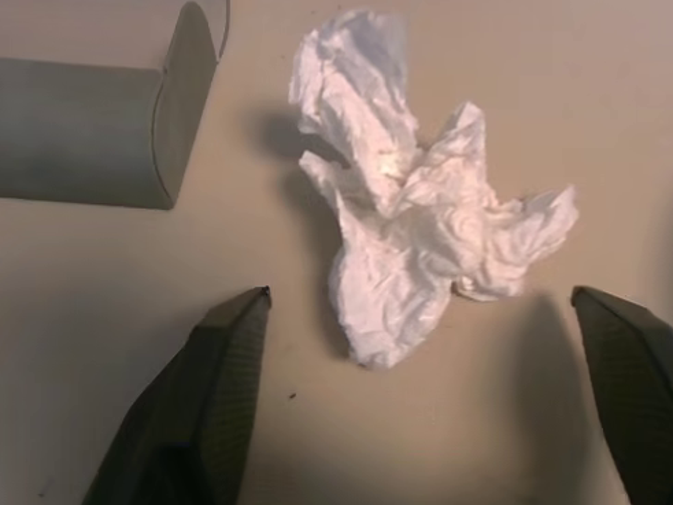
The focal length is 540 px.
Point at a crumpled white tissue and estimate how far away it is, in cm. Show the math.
Position in the image: (411, 228)
Opposite edges: (321, 26), (477, 300)
Size in pixels = √((477 − 321)² + (300 − 26)²) = 315 px
Physical size ≈ 7.4 cm
Distance from the camera = focal length × physical size ÷ size in pixels = 540 × 7.4 ÷ 315 = 12.7 cm
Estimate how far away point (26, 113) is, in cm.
12.7
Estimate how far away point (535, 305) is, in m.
0.136
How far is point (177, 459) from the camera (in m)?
0.077
